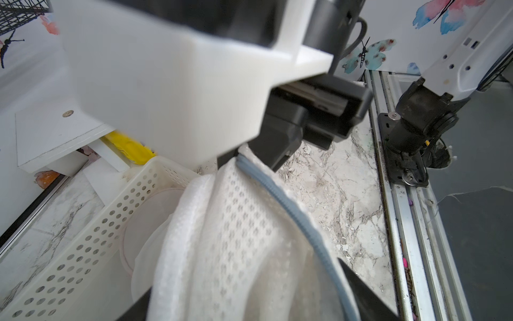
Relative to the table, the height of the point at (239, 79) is 33.1 cm.
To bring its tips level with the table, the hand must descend 24.8 cm.
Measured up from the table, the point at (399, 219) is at 0.0 cm.
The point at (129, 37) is 34.0 cm above the table.
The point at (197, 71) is 33.6 cm above the table.
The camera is 35.4 cm above the table.
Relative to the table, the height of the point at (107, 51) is 33.8 cm.
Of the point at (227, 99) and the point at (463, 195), the point at (463, 195) is lower.
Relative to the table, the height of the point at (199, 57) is 33.7 cm.
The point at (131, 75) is 33.5 cm above the table.
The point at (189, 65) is 33.7 cm above the table.
